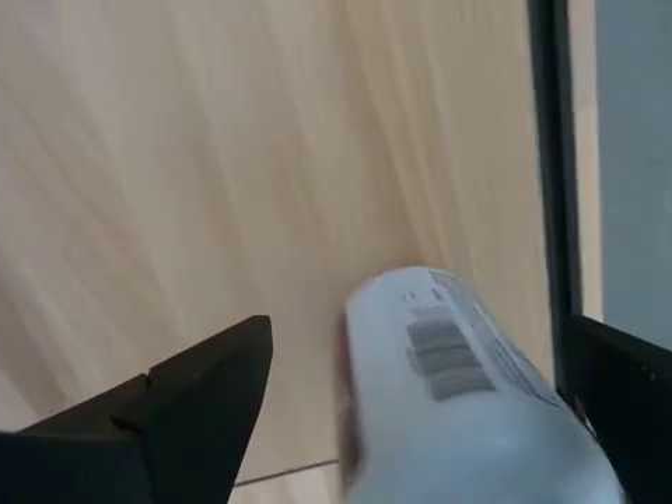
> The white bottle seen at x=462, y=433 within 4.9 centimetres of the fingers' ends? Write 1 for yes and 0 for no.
1
